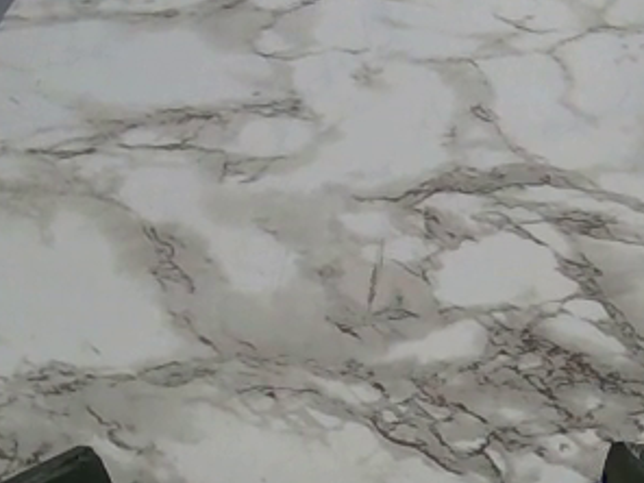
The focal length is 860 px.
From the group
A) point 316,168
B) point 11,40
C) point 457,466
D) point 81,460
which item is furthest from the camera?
point 11,40

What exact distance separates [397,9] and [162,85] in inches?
5.09

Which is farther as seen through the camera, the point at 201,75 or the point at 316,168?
the point at 201,75

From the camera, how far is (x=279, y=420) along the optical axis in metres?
0.312

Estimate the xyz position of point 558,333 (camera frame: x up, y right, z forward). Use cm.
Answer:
(-3.6, 9.3, 33.0)

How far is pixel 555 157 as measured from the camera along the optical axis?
1.282 feet

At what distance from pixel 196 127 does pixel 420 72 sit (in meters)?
0.113

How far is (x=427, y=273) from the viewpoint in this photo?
13.87 inches

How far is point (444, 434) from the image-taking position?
0.304 metres

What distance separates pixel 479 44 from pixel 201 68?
5.51 inches

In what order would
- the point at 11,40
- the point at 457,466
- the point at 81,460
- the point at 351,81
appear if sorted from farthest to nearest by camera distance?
the point at 11,40 → the point at 351,81 → the point at 457,466 → the point at 81,460

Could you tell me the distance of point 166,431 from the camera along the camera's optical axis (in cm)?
31.1

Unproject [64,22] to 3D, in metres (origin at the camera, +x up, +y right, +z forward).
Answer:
(0.110, -0.131, 0.467)

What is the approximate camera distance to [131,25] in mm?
464

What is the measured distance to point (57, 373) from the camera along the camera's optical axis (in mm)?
330

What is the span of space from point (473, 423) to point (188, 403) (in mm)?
106

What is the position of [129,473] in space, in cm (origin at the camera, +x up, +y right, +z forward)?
(-8.2, -6.8, 30.2)

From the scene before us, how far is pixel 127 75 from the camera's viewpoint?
439 mm

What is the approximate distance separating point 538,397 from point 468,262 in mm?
68

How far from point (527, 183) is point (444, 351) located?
98 mm

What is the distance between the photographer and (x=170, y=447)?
307 millimetres

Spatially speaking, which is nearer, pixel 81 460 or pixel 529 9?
pixel 81 460

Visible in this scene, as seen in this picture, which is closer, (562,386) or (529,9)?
(562,386)
